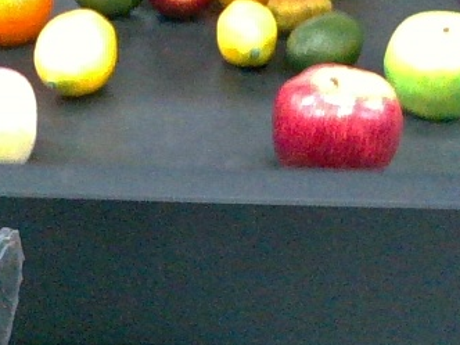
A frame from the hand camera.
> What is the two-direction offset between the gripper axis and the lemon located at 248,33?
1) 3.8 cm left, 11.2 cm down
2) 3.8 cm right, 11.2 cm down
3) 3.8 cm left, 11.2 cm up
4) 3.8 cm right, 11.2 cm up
2
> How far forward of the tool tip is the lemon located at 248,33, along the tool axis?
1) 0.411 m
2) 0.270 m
1
